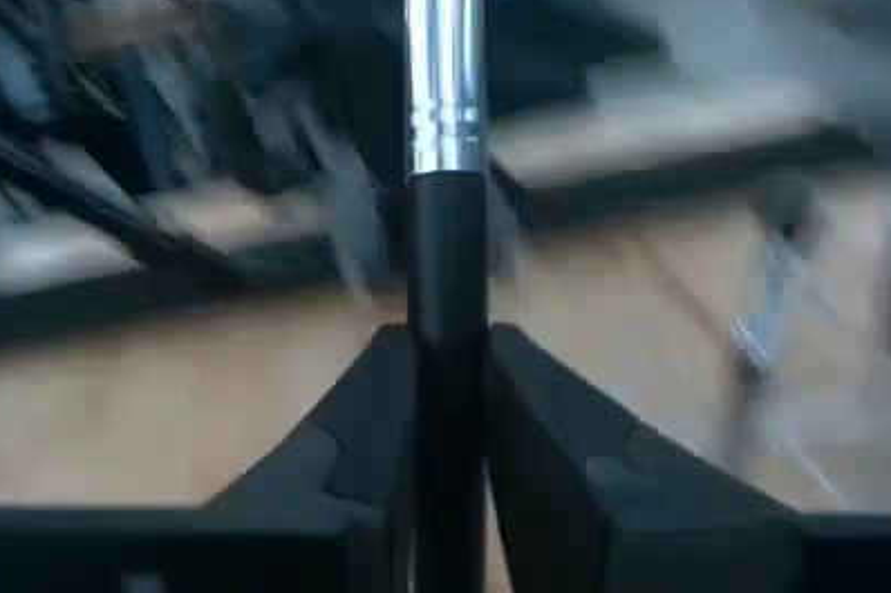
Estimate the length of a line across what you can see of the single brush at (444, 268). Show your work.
Physical span ≈ 1.0 cm
Endpoints: (410, 269), (486, 268)
Span in the image = √((486 − 410)² + (269 − 268)²) = 76 px
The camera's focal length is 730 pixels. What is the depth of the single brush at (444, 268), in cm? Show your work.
Distance = focal length × physical span ÷ span in the image = 730 × 1.0 ÷ 76 = 9.6 cm
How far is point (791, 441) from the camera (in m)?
0.331
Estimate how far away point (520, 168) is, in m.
0.571
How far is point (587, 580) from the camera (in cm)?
6.4
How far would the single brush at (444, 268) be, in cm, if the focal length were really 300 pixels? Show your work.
Distance = focal length × physical span ÷ span in the image = 300 × 1.0 ÷ 76 = 3.9 cm
